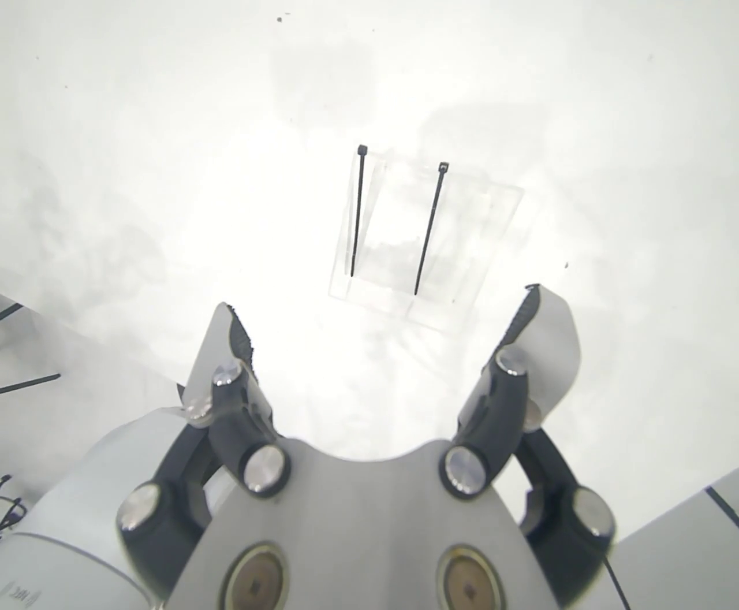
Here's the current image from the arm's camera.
<question>Report the depth value at the spot at pixel (562, 75). I need it in meters. Use a full sentence.</question>
<answer>The estimated depth of the spot at pixel (562, 75) from the camera is 0.140 m.</answer>
<question>If you measured straight from the spot at pixel (168, 465) to the spot at pixel (556, 18) with a ruler, what would you get (meters)? Use a full sentence.</question>
<answer>As the crow flies, the spot at pixel (168, 465) to the spot at pixel (556, 18) is 0.247 m.</answer>
<question>Compute the depth of the spot at pixel (607, 62) in camera coordinates. I need it in meters. Use a full sentence.</question>
<answer>The distance from the camera to the spot at pixel (607, 62) is 0.133 m.</answer>
<question>closest to cam between the spot at pixel (400, 35) and the spot at pixel (192, 221)? Use a full sentence.</question>
<answer>When the spot at pixel (400, 35) and the spot at pixel (192, 221) are compared by distance to the camera, the closer is the spot at pixel (400, 35).</answer>
<question>Where along the depth axis is the spot at pixel (111, 496), counting from the camera (meters)? Use a full sentence.</question>
<answer>From the look of it, the spot at pixel (111, 496) is 0.362 m from the camera.</answer>
<question>What distance is there between the spot at pixel (607, 62) and the spot at pixel (192, 221) (meters)? Use a full sentence.</question>
<answer>A string stretched from the spot at pixel (607, 62) to the spot at pixel (192, 221) would measure 0.309 m.</answer>
